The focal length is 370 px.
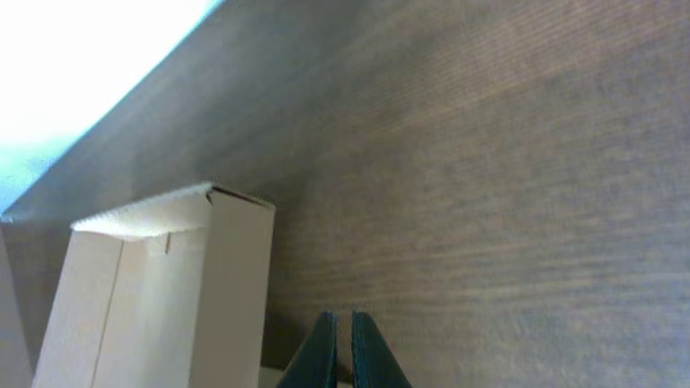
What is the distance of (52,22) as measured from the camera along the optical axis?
27.6cm

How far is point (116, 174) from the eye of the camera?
43.4 cm

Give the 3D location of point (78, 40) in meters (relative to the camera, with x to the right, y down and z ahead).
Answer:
(-0.221, -0.128, 0.303)

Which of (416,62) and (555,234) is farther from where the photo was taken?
(416,62)

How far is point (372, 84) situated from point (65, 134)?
0.463m

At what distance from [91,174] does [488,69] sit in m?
0.507

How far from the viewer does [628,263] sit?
151 mm

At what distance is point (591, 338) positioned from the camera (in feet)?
0.531

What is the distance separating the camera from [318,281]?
257mm

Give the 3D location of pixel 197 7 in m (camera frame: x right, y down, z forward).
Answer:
(-0.119, -0.151, 0.296)

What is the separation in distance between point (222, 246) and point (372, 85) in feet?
0.405

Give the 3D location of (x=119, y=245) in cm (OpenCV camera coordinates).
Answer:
(-17.4, 4.0, 28.3)

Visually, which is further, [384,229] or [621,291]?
[384,229]

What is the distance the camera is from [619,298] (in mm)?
154

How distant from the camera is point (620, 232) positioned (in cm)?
15.2

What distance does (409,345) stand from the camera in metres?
0.218

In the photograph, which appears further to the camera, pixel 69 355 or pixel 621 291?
pixel 69 355

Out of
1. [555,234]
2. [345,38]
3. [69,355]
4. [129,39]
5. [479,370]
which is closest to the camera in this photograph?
[555,234]

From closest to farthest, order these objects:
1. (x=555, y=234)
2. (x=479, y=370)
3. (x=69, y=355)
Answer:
1. (x=555, y=234)
2. (x=479, y=370)
3. (x=69, y=355)

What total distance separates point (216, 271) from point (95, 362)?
0.165 meters

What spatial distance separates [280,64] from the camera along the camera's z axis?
25.8 cm

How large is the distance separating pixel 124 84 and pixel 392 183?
332 millimetres

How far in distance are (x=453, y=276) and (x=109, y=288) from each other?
247 millimetres
